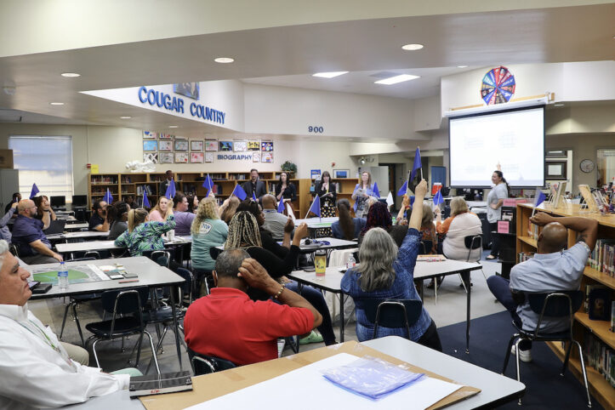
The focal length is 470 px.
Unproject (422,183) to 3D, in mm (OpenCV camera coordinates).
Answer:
(826, -156, 3379)

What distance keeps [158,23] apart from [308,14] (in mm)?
1315

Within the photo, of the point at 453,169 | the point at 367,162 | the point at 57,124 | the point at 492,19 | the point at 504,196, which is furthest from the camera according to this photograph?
the point at 367,162

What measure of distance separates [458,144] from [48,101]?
8678 mm

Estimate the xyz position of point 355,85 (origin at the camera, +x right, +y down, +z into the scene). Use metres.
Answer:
(1.29, -3.24, 12.74)

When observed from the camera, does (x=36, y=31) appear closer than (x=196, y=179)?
Yes

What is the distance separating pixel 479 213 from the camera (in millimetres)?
10805

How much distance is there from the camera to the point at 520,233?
19.0 feet

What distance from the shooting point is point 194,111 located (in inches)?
365

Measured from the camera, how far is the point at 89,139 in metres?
14.3

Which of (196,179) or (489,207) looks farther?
(196,179)

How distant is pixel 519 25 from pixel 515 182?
7.34m

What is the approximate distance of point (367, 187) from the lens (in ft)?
32.9

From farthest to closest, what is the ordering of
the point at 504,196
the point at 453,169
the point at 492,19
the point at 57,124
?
1. the point at 57,124
2. the point at 453,169
3. the point at 504,196
4. the point at 492,19

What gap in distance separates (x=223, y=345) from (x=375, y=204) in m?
2.54

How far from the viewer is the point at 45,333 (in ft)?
6.53

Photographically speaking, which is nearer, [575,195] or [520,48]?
[520,48]

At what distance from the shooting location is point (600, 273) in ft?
12.5

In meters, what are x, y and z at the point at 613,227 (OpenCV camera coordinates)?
(2.39, 0.18, 3.67)

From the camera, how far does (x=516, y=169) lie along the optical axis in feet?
33.4

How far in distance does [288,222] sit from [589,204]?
9.21 ft

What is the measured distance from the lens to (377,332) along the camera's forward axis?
3.36 metres

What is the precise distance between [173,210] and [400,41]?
20.3 ft
